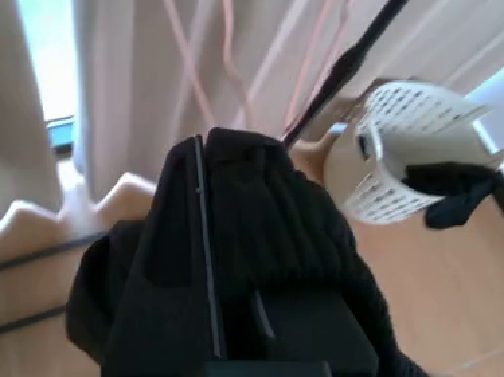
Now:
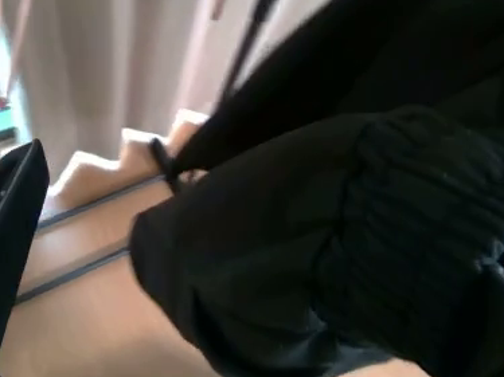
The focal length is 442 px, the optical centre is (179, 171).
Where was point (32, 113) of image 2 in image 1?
[95, 143]
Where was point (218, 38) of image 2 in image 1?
[276, 85]
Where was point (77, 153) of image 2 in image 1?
[125, 175]
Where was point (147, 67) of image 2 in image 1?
[204, 106]
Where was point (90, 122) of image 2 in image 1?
[144, 151]
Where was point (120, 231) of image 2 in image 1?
hidden
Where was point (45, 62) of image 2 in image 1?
[114, 99]
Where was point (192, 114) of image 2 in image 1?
hidden
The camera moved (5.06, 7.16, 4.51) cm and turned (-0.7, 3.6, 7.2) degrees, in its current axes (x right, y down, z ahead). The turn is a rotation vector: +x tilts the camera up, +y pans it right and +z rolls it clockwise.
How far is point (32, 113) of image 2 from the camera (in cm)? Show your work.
Match in image 1: (95, 143)
Lens distortion: small
Corrected for the turn = (95, 143) rotated by (0.7, -3.6, -7.2) degrees = (63, 150)
Parallax in y = 150 - 113 = 37 px
Pixels from centre = 150 - 171 = -21 px
Depth = (focal length · move down - pixels from centre · move ahead) / parallax = (442 · 7.16 - (-21) · 4.51) / 37 = (3164.72 - (-94.71)) / 37 = 3259.43 / 37 = 88.1 cm
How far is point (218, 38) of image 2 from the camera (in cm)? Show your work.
Match in image 1: (276, 85)
Lens distortion: small
Corrected for the turn = (276, 85) rotated by (0.7, -3.6, -7.2) degrees = (236, 71)
Parallax in y = 71 - 38 = 33 px
Pixels from centre = 71 - 171 = -100 px
Depth = (focal length · move down - pixels from centre · move ahead) / parallax = (442 · 7.16 - (-100) · 4.51) / 33 = (3164.72 - (-451)) / 33 = 3615.72 / 33 = 109.6 cm
